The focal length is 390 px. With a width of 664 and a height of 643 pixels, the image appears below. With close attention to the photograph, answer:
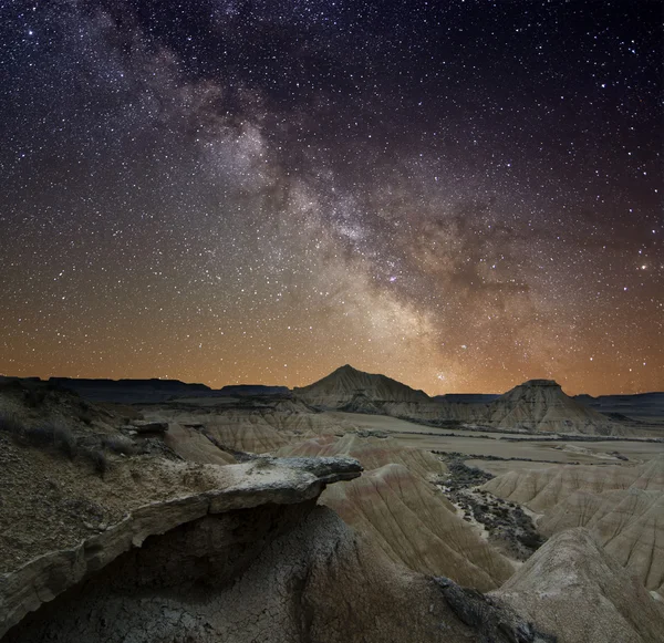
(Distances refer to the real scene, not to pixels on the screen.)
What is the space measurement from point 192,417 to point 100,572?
72.6 metres

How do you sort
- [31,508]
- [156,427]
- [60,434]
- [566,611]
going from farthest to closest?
[156,427]
[566,611]
[60,434]
[31,508]

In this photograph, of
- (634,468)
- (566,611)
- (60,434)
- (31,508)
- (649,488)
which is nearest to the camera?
(31,508)

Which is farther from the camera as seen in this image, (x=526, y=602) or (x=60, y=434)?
(x=526, y=602)

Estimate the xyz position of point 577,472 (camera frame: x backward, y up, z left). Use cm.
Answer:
(-4225, -1621, -2640)

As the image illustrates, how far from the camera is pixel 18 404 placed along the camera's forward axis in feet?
30.7

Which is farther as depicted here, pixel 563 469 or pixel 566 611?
pixel 563 469

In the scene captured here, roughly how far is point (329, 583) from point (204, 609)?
8.99 ft

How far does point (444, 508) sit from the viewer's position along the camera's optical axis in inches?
1037

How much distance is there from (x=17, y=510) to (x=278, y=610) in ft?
17.8

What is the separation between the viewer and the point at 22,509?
600 cm

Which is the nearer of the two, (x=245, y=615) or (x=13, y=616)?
(x=13, y=616)

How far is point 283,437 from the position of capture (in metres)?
69.4

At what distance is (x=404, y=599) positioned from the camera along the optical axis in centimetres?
914

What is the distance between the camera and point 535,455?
78250 mm

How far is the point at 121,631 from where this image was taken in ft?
22.2

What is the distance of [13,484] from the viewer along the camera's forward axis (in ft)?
21.0

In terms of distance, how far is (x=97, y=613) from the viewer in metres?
6.80

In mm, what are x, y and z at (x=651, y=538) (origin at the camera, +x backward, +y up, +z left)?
(-24500, -13545, -19938)

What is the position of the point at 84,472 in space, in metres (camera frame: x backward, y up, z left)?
(-7.48, -2.87, 4.72)

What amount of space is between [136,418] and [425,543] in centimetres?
1781

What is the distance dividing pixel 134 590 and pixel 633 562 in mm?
29041

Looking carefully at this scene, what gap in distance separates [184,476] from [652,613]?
15094 millimetres
